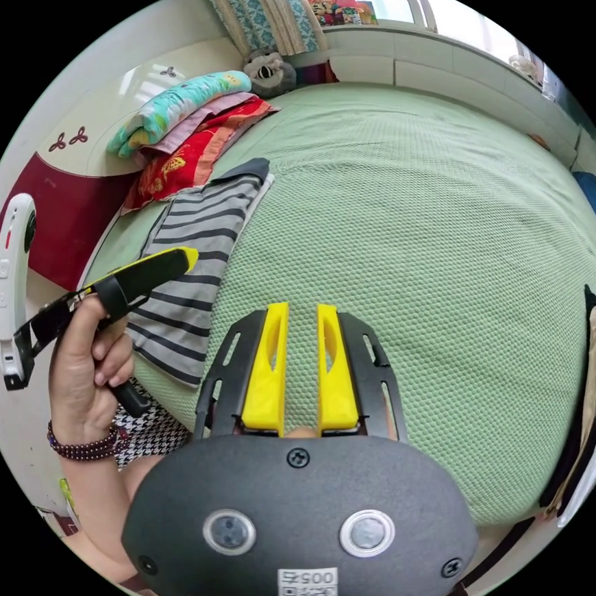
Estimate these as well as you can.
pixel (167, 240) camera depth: 32.5 cm.
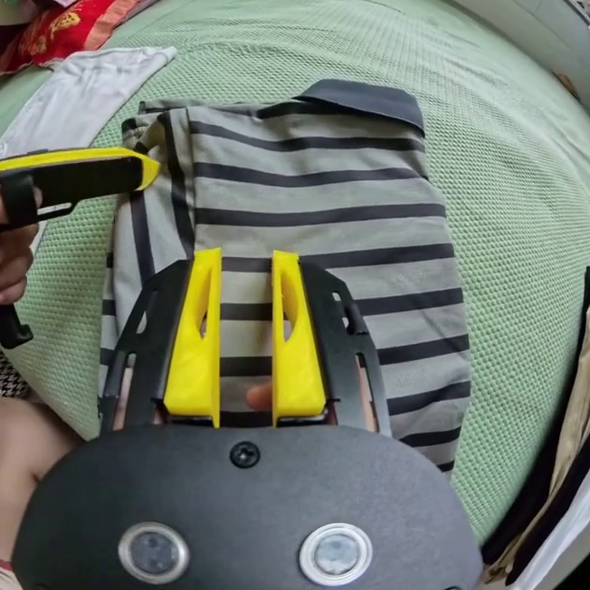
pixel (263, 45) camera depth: 23.0 cm.
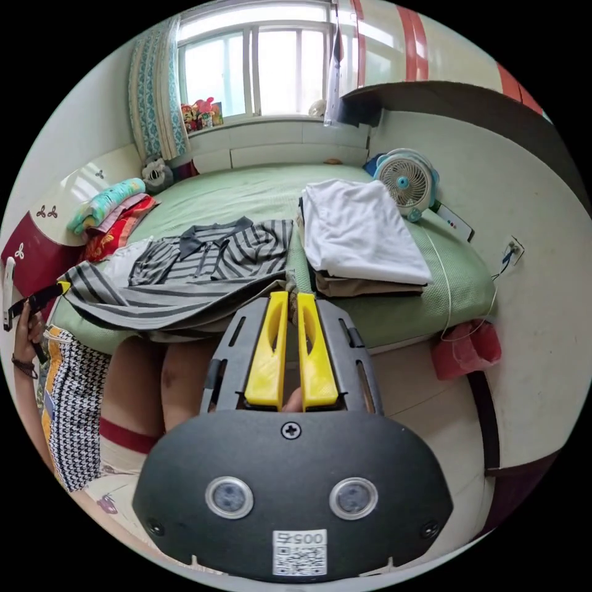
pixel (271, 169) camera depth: 115.3 cm.
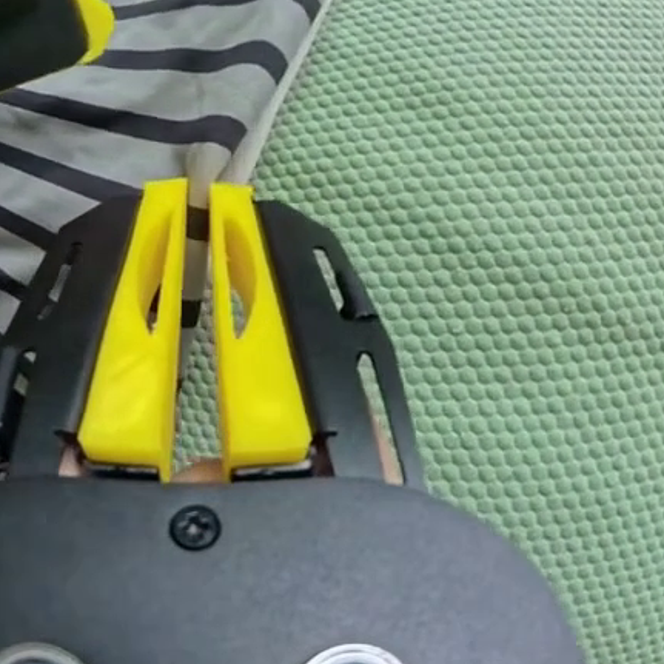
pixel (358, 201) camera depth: 17.6 cm.
